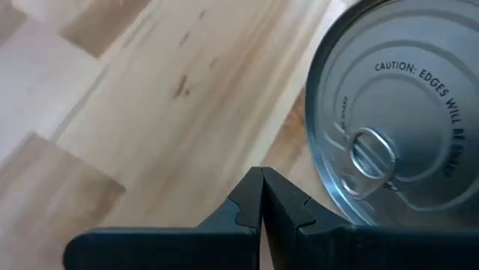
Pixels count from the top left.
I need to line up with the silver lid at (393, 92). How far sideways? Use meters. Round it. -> To be in line with the silver lid at (393, 92), the fingertips should slide 0.05 meters right.
